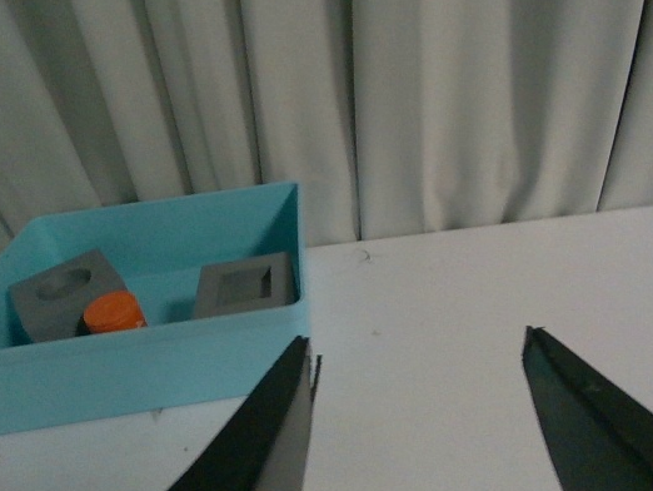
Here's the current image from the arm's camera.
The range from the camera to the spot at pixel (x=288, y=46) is 51.2 cm.
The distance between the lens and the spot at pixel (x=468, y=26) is 51.1 cm.
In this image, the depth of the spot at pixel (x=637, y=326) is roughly 49.0 cm.
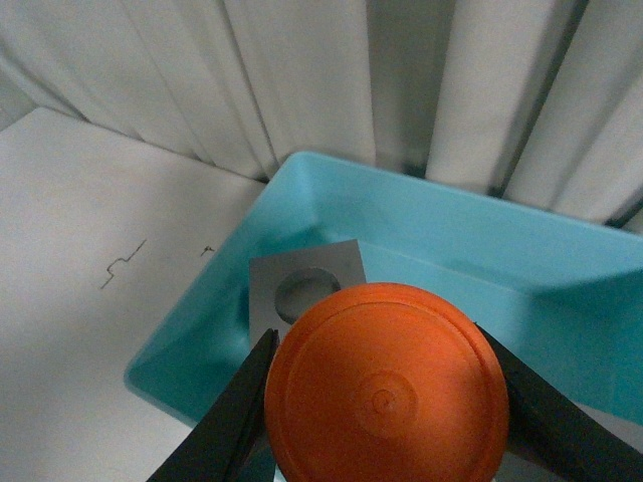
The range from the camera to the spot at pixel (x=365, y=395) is 7.4 cm.
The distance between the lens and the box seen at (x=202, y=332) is 30.1 cm.
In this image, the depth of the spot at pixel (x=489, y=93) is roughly 24.7 cm.
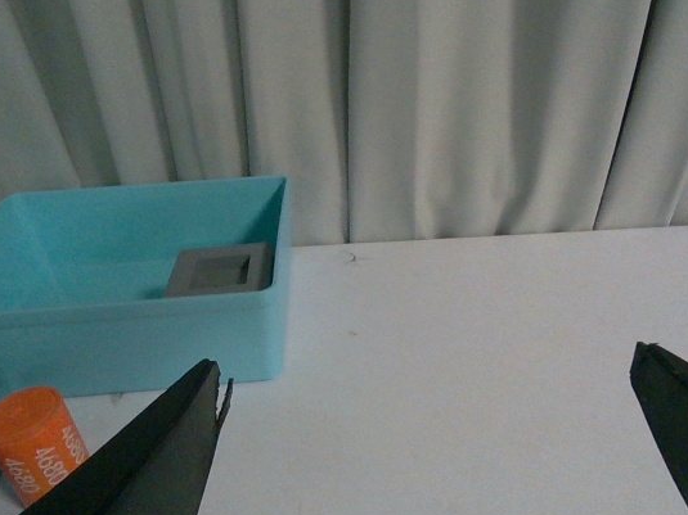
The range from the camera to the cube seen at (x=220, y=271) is 48.5 cm.
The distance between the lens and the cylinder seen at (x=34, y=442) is 33.5 cm.
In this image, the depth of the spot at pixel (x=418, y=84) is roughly 52.7 cm.
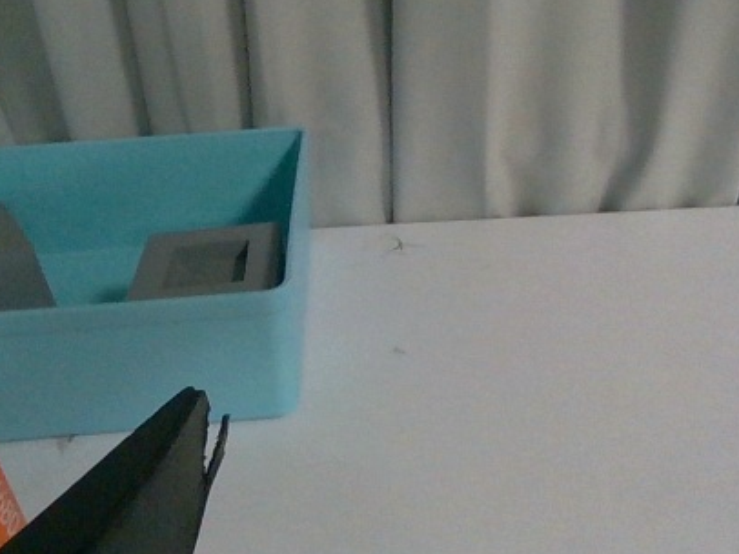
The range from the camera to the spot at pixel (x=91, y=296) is 60.2 cm.
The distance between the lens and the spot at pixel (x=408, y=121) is 59.8 cm.
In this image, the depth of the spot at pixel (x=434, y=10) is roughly 52.8 cm.
